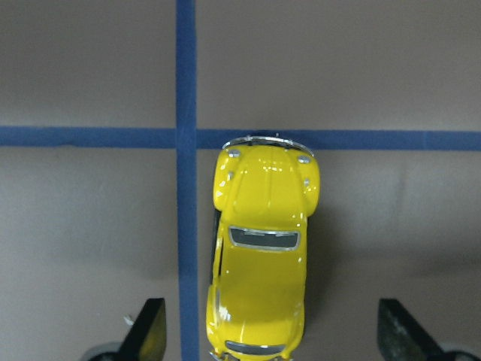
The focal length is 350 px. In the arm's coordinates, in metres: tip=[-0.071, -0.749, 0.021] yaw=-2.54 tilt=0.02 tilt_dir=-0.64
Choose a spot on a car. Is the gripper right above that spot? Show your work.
Car: pixel (266, 191)
Spot straight below the gripper: (269, 306)
Gap right in the image ≈ -0.001 m
Gap up in the image ≈ 0.054 m
Image right, in the arm's axes = (cos(yaw), sin(yaw)) = (cos(-2.54), sin(-2.54)) = (-0.824, -0.566)
Image up, in the arm's axes = (-sin(yaw), cos(yaw)) = (0.566, -0.824)
Move = gap right * image right + gap up * image up = -0.001 * (-0.824, -0.566) + 0.054 * (0.566, -0.824) = (0.031, -0.044) m
New position = tip + move = (-0.071, -0.749) + (0.031, -0.044) = (-0.040, -0.793) m
Distance to move = sqrt(0.031^2 + (-0.044)^2) = 0.054 m
Lined up (within 0.02 m)? 0.054 >= 0.02, so no
